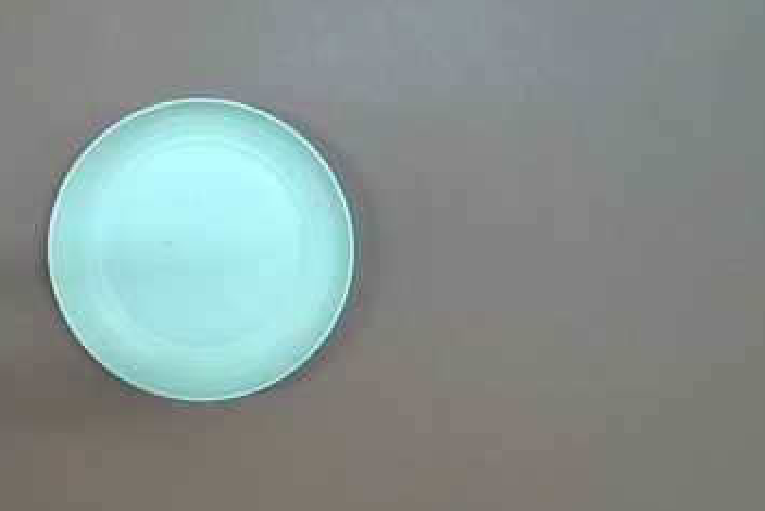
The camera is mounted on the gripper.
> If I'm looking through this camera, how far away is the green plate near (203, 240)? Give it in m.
Roughly 0.635 m.
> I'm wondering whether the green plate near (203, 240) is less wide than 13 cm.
no
